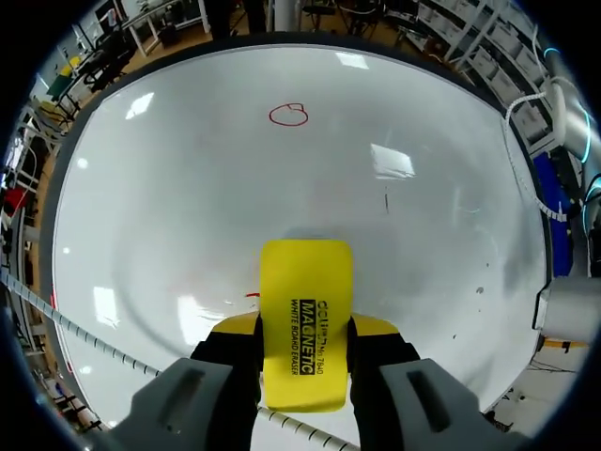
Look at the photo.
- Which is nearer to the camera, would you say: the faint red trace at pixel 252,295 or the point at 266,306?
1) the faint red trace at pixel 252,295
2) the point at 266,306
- 2) the point at 266,306
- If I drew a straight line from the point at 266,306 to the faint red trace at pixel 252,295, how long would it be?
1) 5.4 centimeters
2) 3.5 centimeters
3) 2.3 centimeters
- 2) 3.5 centimeters
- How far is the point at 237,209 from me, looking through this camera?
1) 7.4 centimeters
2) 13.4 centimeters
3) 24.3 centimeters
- 2) 13.4 centimeters
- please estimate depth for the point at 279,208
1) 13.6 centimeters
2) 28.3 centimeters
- 1) 13.6 centimeters
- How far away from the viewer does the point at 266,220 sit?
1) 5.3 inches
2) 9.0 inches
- 1) 5.3 inches
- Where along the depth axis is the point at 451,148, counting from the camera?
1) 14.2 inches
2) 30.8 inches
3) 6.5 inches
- 3) 6.5 inches
